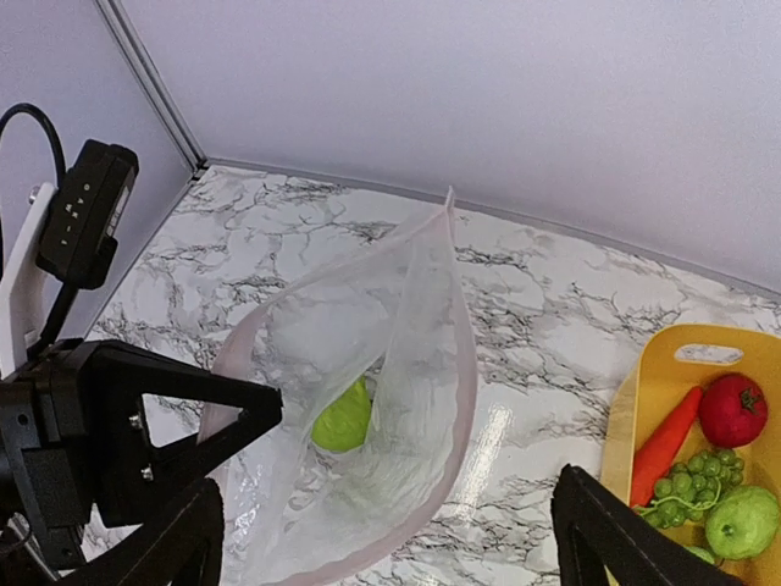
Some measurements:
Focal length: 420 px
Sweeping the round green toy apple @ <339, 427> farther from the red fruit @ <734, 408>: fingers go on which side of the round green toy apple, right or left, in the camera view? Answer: Right.
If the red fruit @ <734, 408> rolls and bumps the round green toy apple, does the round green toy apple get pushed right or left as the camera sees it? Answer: Left.
